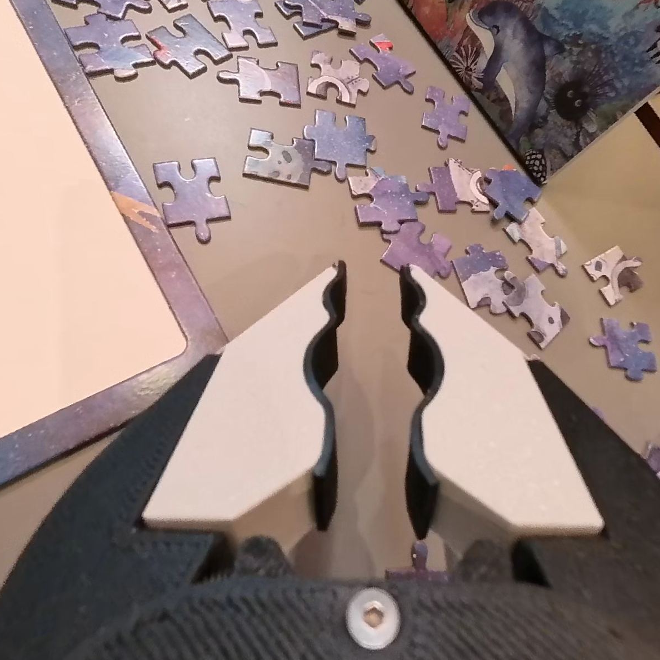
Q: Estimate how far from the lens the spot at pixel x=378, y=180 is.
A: 22.5 centimetres
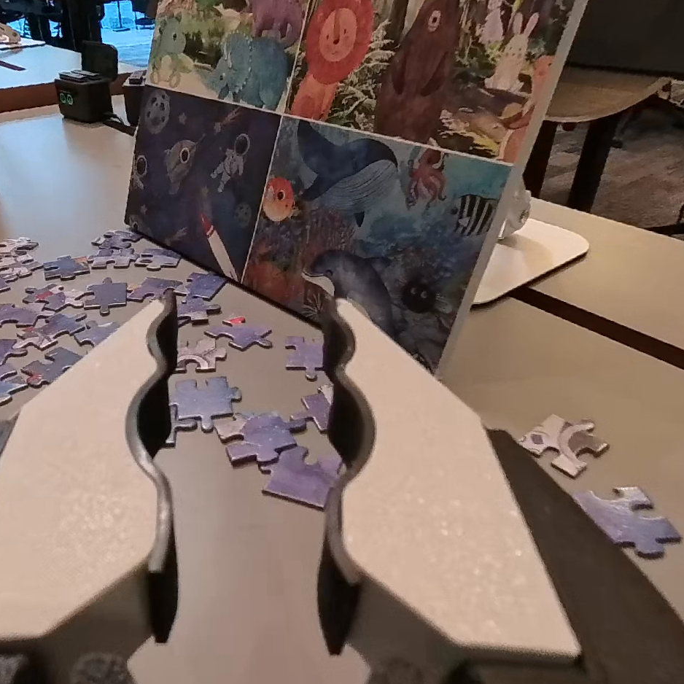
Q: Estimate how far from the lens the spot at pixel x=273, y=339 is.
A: 34.4 centimetres
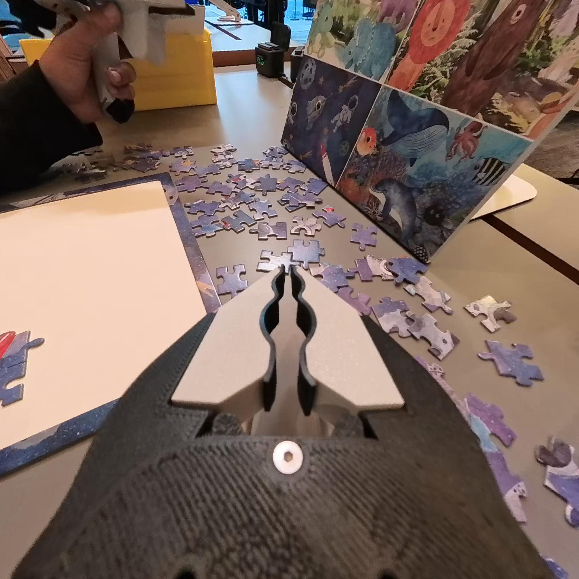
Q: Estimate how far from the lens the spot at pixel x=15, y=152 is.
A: 27.8 centimetres
